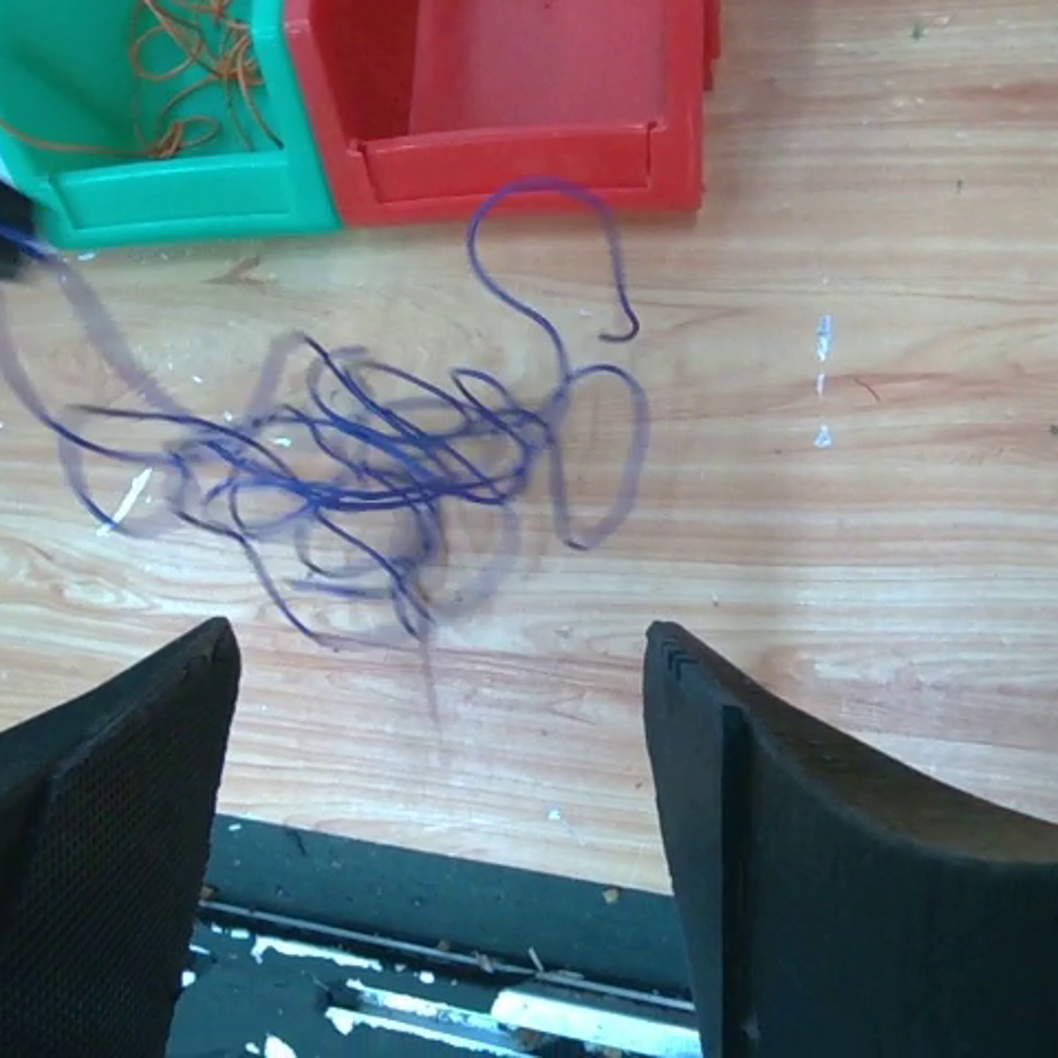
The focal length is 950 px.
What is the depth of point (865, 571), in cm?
28.8
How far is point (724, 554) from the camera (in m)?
0.30
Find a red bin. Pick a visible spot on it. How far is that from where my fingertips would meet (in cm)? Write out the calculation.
Where the fingertips would meet: pixel (442, 648), depth ≈ 14.9 cm
Red bin: pixel (472, 93), depth ≈ 34.1 cm
Ahead = object depth − fingertip depth = 34.1 − 14.9 = 19.2 cm
Right of the fingertips ≈ 0.3 cm
Down from the fingertips ≈ -17.5 cm
Distance = √(ahead² + right² + down²) = √(19.2² + 0.3² + (-17.5)²) = 26.0 cm
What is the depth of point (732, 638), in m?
0.30
